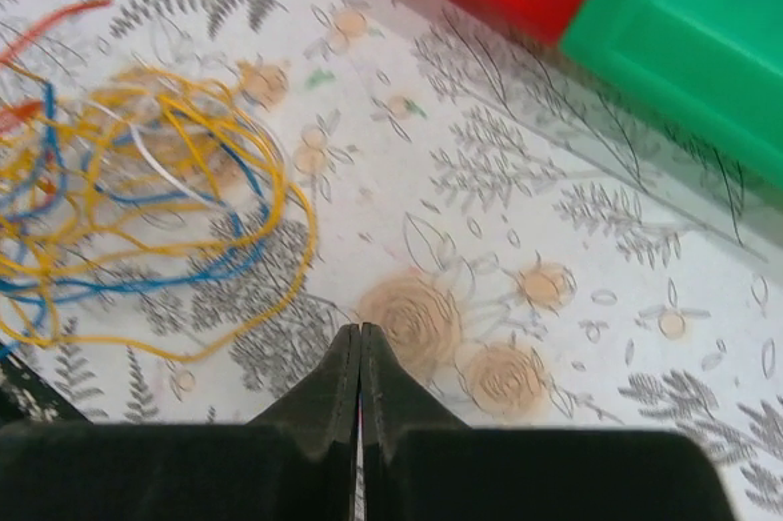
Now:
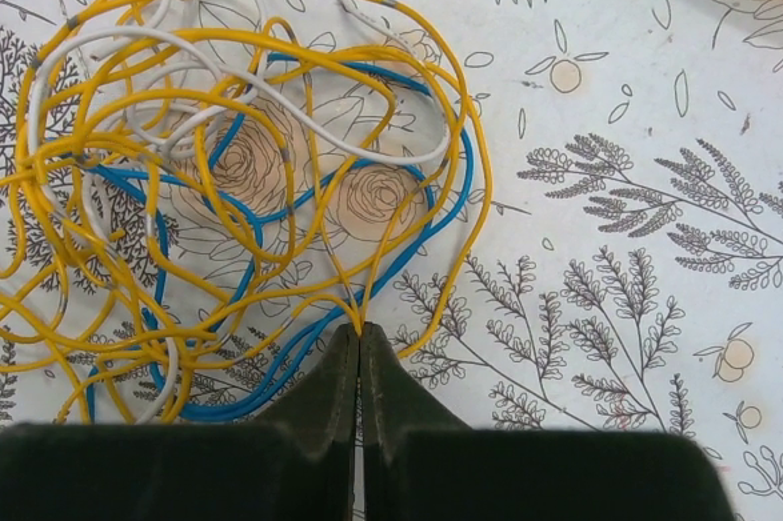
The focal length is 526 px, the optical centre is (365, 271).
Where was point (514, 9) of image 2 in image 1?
[638, 268]
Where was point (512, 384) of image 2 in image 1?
out of view
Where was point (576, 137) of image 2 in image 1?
[673, 373]
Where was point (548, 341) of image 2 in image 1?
out of view
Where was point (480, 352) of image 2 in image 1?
out of view
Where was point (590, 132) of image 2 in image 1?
[684, 371]
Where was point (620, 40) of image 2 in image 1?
[721, 306]
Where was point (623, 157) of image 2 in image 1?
[710, 398]
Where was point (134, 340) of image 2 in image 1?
hidden
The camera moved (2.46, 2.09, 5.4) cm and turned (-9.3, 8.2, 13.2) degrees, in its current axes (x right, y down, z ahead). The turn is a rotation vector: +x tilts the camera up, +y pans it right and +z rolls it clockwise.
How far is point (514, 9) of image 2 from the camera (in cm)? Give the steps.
In image 1: (638, 268)
Lens distortion: small
Without the rotation = (638, 268) rotated by (9.3, -8.2, -13.2) degrees = (537, 133)
Disparity in y = 133 - 9 = 124 px
Pixels from centre = 133 - 271 = -138 px
Depth = (focal length * move down - pixels from centre * move ahead) / disparity = (526 * 2.09 - (-138) * 5.4) / 124 = (1099.34 - (-745.2)) / 124 = 1844.54 / 124 = 14.9 cm
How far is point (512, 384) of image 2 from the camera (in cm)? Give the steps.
In image 1: out of view, so can't triangulate
Estimated depth: about 15.7 cm
